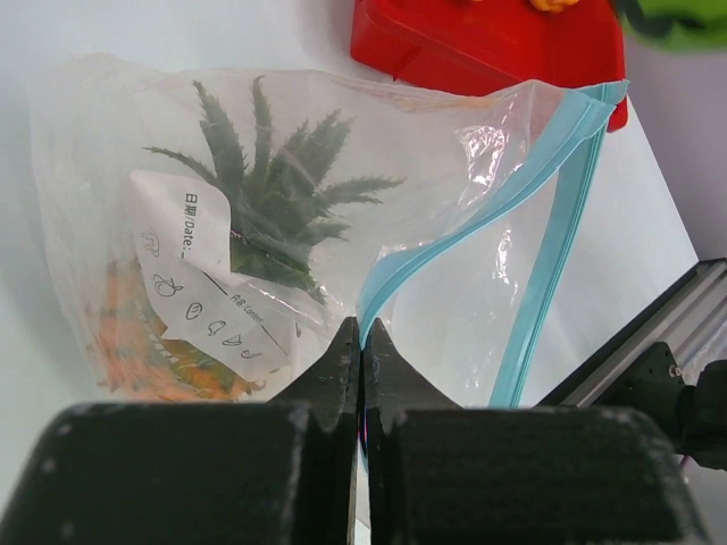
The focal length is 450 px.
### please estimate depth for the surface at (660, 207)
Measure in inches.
22.9 in

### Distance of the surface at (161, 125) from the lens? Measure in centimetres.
29.9 cm

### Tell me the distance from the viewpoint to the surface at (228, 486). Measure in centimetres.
3.1 cm

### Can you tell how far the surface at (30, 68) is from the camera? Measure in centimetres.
29.1 cm

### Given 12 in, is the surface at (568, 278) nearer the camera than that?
no

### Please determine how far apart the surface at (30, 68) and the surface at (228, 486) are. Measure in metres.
0.370 m

